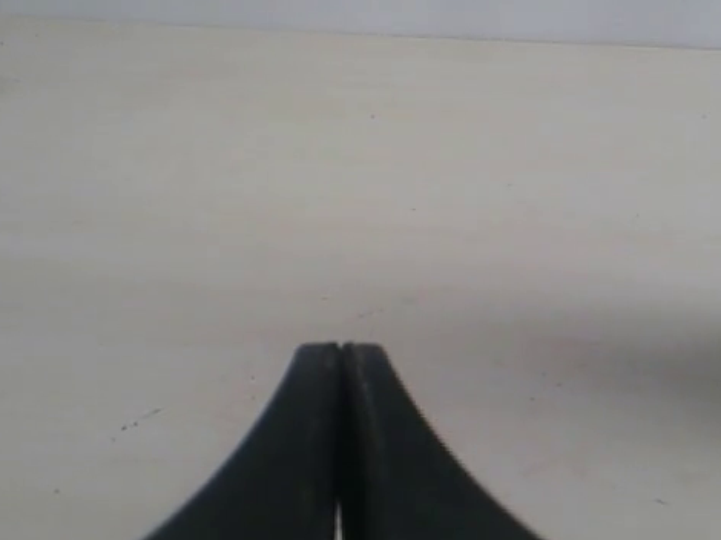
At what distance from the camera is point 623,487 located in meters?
0.31

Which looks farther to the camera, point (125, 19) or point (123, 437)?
point (125, 19)

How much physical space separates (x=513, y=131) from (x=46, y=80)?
34.4 centimetres

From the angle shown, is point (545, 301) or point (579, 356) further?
point (545, 301)

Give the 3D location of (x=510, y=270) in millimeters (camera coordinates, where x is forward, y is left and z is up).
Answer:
(405, -79, 0)

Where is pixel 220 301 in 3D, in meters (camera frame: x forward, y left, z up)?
(0.379, 0.070, -0.016)

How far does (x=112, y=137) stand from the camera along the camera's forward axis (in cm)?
49.3

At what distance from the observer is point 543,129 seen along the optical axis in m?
0.52

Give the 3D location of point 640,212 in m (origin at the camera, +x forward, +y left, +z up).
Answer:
(0.450, -0.164, 0.034)

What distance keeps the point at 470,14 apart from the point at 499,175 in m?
0.21

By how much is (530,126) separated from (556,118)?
2.3cm

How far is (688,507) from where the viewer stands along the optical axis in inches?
11.99

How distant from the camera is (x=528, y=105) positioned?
54.5 centimetres

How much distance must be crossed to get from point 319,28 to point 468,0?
0.416ft

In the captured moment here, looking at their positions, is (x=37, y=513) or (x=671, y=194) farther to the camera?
(x=671, y=194)

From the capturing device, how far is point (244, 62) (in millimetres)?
586

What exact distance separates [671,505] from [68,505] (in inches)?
9.00

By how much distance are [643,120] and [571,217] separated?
0.14 m

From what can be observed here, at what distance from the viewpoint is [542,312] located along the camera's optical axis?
0.38 metres

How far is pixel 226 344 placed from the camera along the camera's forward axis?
1.171 ft

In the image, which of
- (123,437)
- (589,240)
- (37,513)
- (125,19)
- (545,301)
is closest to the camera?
(37,513)

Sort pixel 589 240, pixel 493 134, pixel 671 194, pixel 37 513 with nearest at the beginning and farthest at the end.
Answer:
1. pixel 37 513
2. pixel 589 240
3. pixel 671 194
4. pixel 493 134

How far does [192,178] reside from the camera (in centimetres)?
45.9
